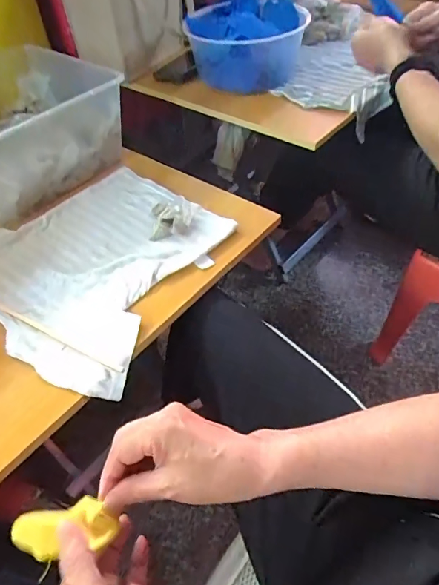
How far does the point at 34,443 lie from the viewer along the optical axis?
0.433 m

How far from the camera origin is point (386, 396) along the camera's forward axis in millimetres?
953

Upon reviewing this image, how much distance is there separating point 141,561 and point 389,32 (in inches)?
31.69

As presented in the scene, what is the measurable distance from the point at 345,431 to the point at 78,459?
62.4cm

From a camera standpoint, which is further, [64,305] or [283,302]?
[283,302]

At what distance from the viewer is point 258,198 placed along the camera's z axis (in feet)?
3.768

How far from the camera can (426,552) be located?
30.1cm

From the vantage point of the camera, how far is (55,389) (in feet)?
1.477

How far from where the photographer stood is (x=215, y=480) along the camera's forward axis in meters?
0.318

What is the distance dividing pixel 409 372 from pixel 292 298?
32.6 centimetres

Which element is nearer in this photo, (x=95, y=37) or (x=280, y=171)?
(x=95, y=37)

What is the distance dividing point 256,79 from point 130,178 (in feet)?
0.994

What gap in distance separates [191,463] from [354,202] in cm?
92.8

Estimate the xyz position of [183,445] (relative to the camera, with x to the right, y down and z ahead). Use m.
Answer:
(-0.027, 0.114, 0.322)

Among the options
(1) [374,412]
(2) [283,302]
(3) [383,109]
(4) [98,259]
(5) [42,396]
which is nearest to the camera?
(1) [374,412]

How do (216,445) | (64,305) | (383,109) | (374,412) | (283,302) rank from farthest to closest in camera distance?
1. (283,302)
2. (383,109)
3. (64,305)
4. (374,412)
5. (216,445)

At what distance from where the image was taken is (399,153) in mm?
915

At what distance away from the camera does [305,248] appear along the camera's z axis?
1.179 metres

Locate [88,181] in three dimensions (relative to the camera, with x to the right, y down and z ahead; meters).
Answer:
(-0.220, -0.187, 0.700)

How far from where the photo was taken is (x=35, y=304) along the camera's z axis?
52.7 cm

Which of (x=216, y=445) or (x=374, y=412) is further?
(x=374, y=412)

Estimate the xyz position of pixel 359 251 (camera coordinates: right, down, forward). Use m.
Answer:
(0.385, -0.114, 1.194)

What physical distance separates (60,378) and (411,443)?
33.9 cm
